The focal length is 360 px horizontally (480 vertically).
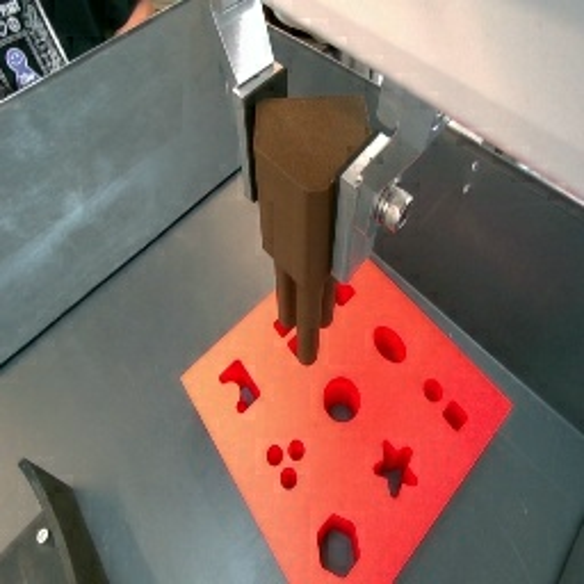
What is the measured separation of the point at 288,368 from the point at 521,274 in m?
0.232

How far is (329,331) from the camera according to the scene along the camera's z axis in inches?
14.74

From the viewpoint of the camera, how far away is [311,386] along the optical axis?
349 mm

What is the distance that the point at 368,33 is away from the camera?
0.253ft

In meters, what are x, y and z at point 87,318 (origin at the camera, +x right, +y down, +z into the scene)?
(-0.262, 0.026, 0.470)

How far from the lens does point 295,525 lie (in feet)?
0.966

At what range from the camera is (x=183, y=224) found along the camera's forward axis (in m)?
0.534

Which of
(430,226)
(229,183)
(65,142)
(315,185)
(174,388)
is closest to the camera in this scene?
(315,185)

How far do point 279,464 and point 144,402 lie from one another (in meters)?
0.174

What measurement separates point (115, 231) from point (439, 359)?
1.423ft

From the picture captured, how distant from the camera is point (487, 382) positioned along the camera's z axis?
13.29 inches

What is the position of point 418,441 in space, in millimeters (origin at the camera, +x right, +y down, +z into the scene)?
(119, 101, 317)

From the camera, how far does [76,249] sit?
478mm

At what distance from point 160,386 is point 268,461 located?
0.165m

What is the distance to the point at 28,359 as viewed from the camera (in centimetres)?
44.8

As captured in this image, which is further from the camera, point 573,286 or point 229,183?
point 229,183

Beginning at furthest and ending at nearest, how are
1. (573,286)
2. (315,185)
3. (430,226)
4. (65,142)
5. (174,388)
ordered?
(65,142) → (174,388) → (430,226) → (573,286) → (315,185)

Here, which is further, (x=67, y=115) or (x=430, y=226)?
(x=67, y=115)

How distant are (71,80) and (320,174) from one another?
50.7 cm

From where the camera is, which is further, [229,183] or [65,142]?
[229,183]

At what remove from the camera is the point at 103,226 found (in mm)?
493

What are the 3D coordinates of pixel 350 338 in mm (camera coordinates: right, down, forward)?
(67, 37, 370)

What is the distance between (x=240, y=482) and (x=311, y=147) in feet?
0.856
